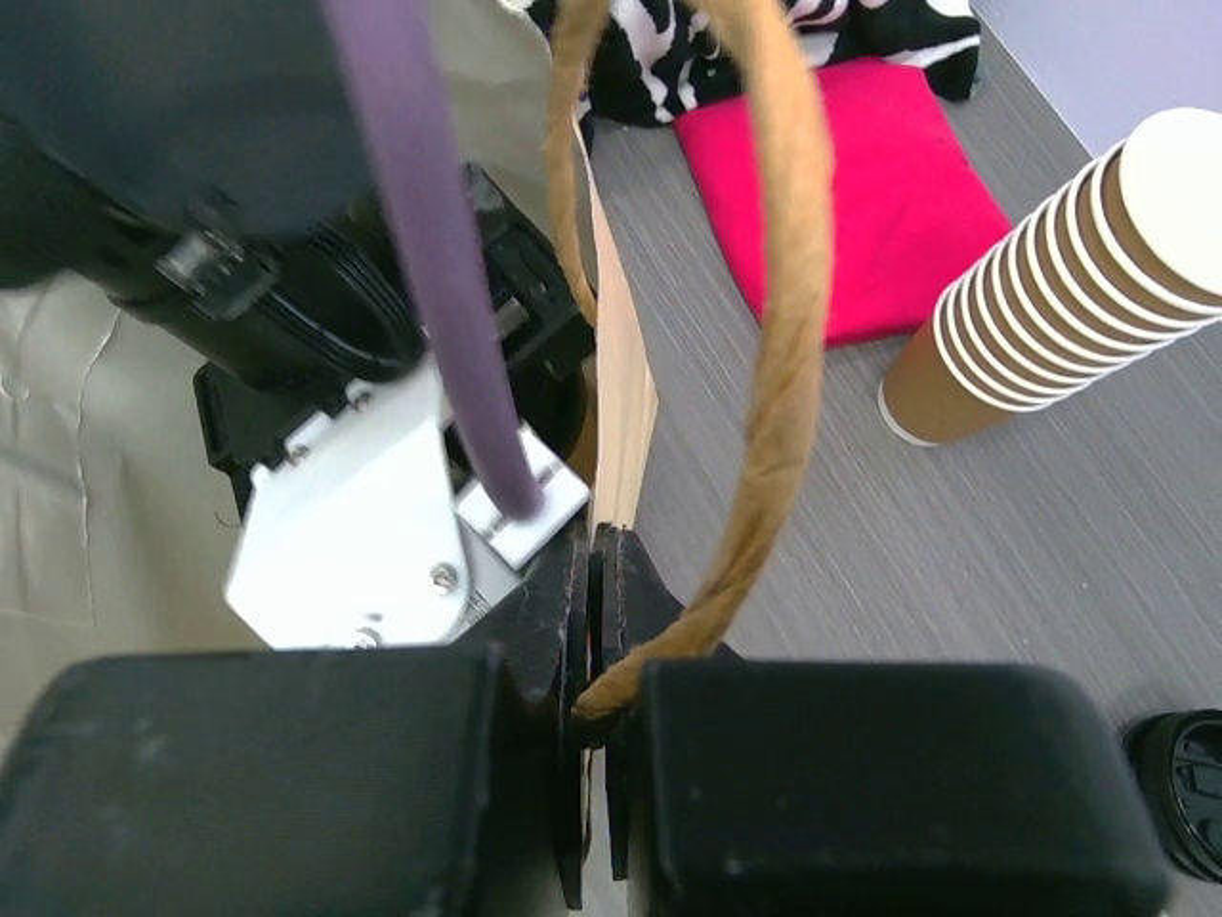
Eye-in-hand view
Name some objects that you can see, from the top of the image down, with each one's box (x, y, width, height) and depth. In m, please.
1. black and white cloth: [502, 0, 478, 126], 0.501 m
2. red folded cloth: [676, 61, 332, 285], 0.535 m
3. brown paper cup: [1077, 147, 145, 174], 0.303 m
4. brown paper cup: [1054, 180, 155, 152], 0.317 m
5. brown paper cup: [1035, 185, 151, 168], 0.326 m
6. brown paper cup: [1023, 206, 128, 151], 0.337 m
7. brown paper cup: [1002, 208, 138, 161], 0.347 m
8. brown paper cup: [981, 250, 125, 134], 0.368 m
9. brown paper cup: [960, 252, 136, 145], 0.380 m
10. brown paper cup: [939, 269, 100, 142], 0.403 m
11. brown paper cup: [878, 306, 134, 139], 0.455 m
12. black cup lid: [1128, 709, 94, 174], 0.419 m

